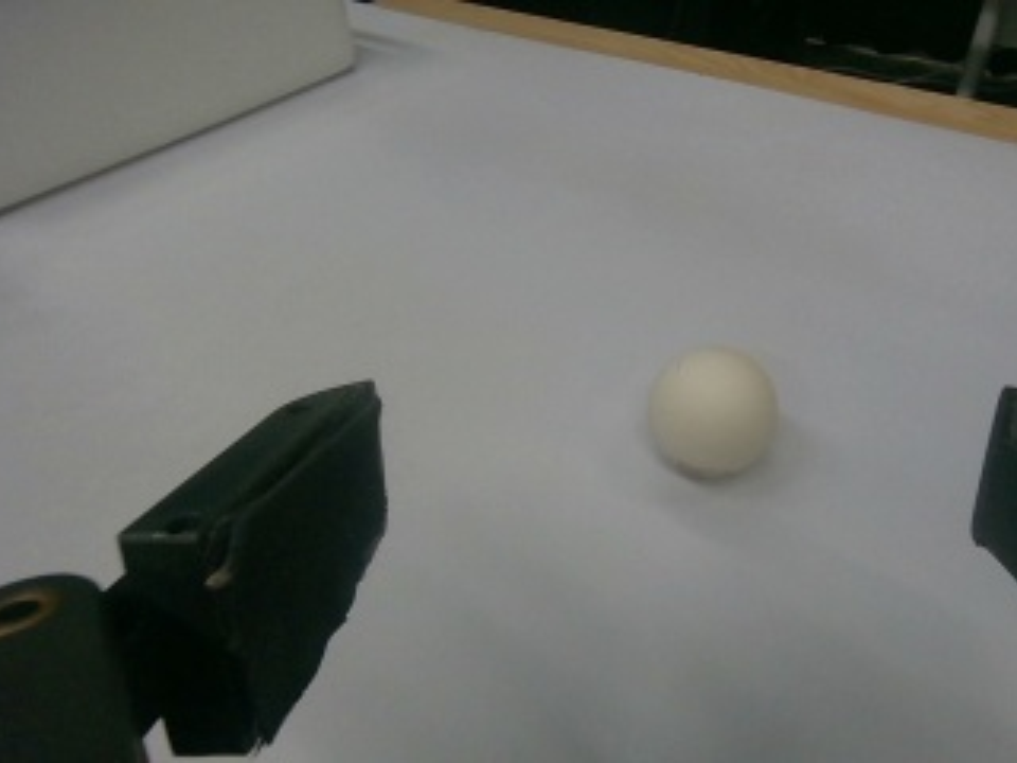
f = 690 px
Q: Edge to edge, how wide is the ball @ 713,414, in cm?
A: That'd be about 3.9 cm.
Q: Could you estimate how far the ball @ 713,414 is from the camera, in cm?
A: About 19.8 cm.
